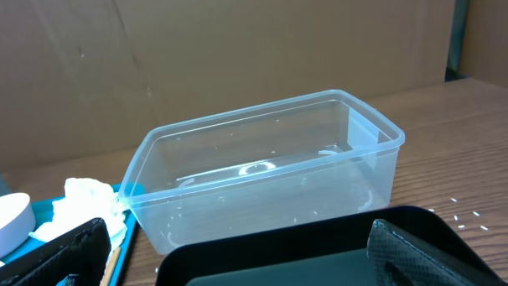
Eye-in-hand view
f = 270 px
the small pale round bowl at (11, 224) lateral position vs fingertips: left: 31 cm
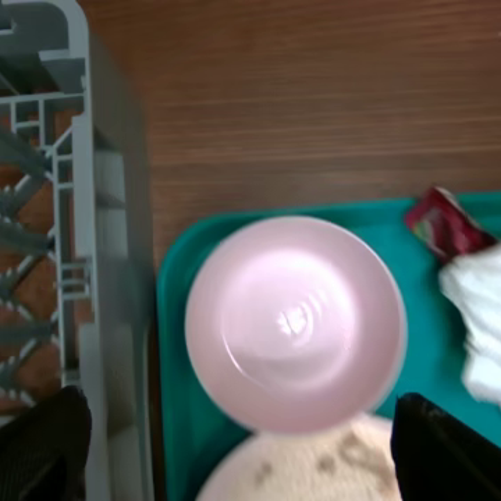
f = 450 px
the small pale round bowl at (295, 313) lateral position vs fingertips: right: 3 cm
